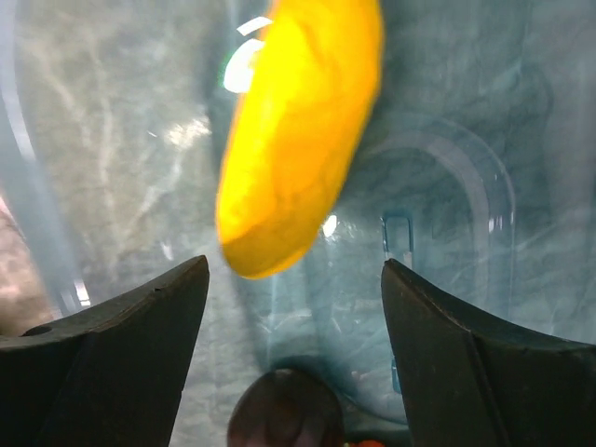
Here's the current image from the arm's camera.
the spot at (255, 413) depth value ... 19 cm
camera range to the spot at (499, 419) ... 6 cm
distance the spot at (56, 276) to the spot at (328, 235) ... 20 cm
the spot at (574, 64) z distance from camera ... 14 cm
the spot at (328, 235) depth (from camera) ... 19 cm
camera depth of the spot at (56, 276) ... 25 cm
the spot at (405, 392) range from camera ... 11 cm
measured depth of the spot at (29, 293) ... 27 cm
